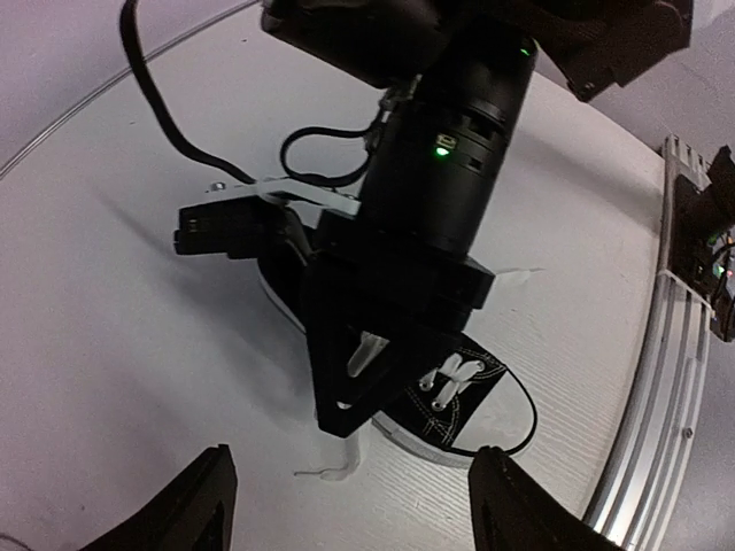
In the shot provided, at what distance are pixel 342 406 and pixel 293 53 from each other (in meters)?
0.466

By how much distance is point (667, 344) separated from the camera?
31.2 centimetres

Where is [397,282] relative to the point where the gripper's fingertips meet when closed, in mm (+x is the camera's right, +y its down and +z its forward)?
(15, -46, 52)

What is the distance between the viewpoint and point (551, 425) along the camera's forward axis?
0.279m

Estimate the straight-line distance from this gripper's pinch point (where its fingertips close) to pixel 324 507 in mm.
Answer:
186

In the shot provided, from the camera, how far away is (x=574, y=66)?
0.117 m

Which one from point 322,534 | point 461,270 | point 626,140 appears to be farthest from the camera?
point 626,140

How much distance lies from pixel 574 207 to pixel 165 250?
0.425m

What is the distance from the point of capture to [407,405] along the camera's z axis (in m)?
0.250

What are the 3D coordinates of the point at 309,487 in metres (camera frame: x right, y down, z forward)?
(-0.034, 0.153, 0.243)

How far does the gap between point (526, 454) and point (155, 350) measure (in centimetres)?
30.3

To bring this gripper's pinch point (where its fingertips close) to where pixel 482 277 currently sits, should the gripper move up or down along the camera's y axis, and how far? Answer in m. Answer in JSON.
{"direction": "up", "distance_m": 0.048}

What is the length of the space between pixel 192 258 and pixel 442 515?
287 millimetres

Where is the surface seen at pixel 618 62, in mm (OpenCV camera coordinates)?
(94, -74, 106)

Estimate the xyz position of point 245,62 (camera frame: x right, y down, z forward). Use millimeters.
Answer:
(-148, -270, 451)

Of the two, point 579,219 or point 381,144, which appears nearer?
point 381,144

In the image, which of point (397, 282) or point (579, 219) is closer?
point (397, 282)

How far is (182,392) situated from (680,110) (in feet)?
2.456

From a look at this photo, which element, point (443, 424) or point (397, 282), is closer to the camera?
point (397, 282)

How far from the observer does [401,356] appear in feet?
0.532

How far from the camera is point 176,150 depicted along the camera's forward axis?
0.370 metres

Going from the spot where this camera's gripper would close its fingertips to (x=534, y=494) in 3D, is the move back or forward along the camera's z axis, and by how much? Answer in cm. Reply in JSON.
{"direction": "back", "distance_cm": 2.8}

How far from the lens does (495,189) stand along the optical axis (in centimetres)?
38.7

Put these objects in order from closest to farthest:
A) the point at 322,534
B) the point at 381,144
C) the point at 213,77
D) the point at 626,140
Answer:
the point at 381,144 → the point at 322,534 → the point at 213,77 → the point at 626,140

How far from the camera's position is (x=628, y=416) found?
28.1 cm

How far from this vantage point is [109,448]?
0.766 feet

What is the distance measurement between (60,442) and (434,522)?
29.6cm
